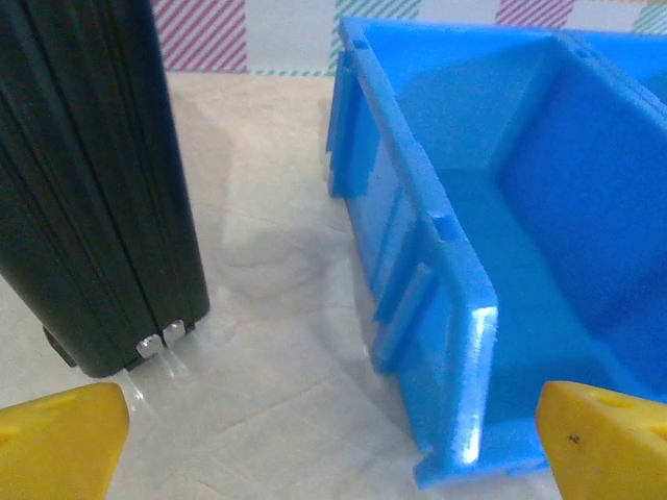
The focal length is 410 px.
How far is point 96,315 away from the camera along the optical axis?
0.500 ft

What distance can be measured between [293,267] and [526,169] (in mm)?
187

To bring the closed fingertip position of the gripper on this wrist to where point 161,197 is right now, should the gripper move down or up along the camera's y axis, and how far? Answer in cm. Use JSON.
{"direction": "up", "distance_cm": 5.4}

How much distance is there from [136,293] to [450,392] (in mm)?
121

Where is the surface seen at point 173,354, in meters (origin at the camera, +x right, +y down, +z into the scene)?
(-0.081, 0.055, 0.215)

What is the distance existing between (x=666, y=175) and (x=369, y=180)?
0.145 metres

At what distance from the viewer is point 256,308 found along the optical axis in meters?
0.239

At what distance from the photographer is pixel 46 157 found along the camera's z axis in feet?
0.346

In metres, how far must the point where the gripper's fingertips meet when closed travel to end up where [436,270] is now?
0.064

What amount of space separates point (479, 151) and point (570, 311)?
14.5 centimetres

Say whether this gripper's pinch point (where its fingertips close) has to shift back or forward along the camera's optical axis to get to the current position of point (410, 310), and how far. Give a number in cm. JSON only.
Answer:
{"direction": "forward", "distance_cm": 6.8}

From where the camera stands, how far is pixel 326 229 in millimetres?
284

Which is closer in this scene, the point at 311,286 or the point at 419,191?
the point at 419,191

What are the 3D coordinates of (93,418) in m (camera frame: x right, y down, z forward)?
(-0.047, 0.034, 0.081)

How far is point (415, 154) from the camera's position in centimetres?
16.2

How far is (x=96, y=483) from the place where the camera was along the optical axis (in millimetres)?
83

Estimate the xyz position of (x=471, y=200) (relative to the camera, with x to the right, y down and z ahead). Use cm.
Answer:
(11.2, -4.0, 31.8)

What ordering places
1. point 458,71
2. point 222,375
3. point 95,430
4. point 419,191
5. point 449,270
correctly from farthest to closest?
point 458,71 > point 222,375 > point 419,191 > point 449,270 > point 95,430

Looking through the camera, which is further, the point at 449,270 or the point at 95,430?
the point at 449,270

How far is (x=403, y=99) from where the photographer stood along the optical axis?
0.281 m

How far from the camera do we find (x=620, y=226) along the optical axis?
222mm

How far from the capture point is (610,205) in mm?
228

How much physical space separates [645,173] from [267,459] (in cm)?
23.5

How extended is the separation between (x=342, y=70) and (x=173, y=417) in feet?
0.674

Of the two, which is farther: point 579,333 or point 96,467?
point 579,333

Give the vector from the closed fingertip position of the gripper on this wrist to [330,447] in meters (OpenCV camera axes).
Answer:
(0.001, 0.059, 0.102)

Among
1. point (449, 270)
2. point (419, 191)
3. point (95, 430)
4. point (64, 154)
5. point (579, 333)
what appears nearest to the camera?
point (95, 430)
